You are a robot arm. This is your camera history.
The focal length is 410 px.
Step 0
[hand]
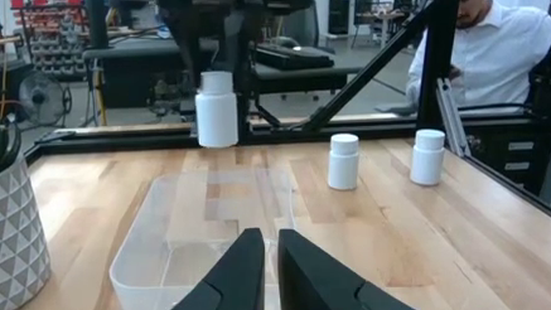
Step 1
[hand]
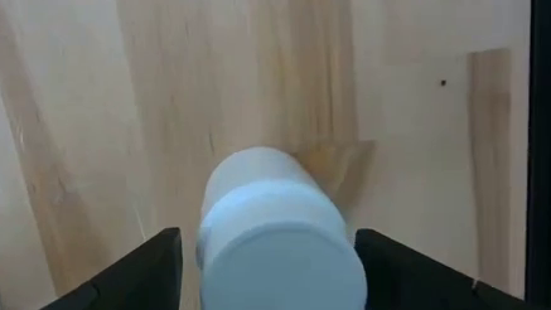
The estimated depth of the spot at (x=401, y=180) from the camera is 17 cm.
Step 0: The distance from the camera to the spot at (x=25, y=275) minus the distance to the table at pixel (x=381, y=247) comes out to -11 cm.
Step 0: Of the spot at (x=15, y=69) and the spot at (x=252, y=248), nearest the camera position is the spot at (x=252, y=248).
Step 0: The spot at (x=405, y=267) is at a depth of 42 cm.
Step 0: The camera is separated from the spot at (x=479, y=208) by 54 cm.
